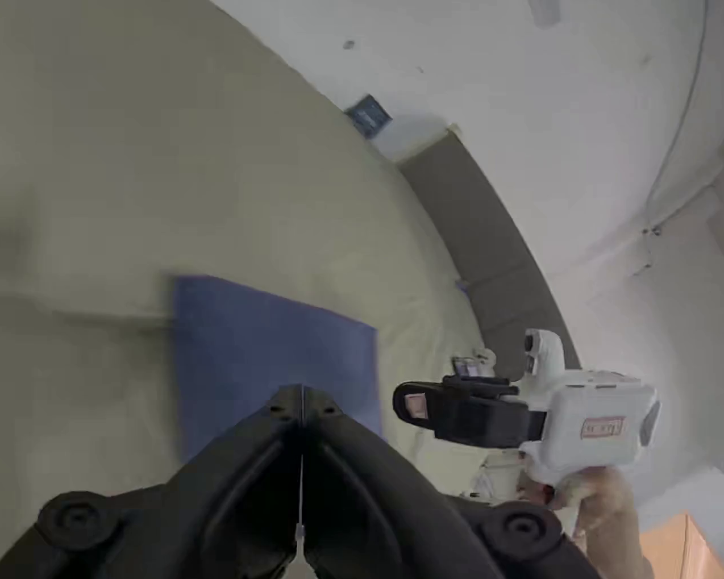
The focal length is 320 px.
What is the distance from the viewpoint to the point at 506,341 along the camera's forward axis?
3.231 ft

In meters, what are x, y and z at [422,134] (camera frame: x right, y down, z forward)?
(0.286, -0.669, 1.305)

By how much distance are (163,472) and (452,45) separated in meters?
1.330

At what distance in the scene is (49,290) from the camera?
0.378 ft

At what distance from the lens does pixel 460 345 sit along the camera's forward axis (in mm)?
821

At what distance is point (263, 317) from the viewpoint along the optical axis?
260mm

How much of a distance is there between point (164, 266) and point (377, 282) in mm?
363

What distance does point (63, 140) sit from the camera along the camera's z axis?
13.8 centimetres

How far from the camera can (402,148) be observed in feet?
4.398

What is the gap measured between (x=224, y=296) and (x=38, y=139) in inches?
7.26

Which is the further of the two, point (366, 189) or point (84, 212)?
point (366, 189)

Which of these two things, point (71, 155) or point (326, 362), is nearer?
point (71, 155)

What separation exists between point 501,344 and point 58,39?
1188 mm

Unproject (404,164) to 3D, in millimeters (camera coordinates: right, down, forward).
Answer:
(192, -524, 1300)

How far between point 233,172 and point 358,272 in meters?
0.233

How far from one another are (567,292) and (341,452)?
4.369 metres

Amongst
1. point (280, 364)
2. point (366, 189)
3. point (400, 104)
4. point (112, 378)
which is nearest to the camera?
point (112, 378)

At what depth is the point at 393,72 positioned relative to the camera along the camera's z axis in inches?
38.37

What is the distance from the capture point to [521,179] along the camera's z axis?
1864mm

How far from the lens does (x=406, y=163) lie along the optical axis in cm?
129.5

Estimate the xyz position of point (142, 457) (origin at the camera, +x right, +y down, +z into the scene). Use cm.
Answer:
(-11.4, 9.7, 13.4)

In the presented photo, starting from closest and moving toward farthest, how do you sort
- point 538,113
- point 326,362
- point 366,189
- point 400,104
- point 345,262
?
point 326,362 → point 345,262 → point 366,189 → point 400,104 → point 538,113

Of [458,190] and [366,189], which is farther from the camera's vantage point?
[458,190]
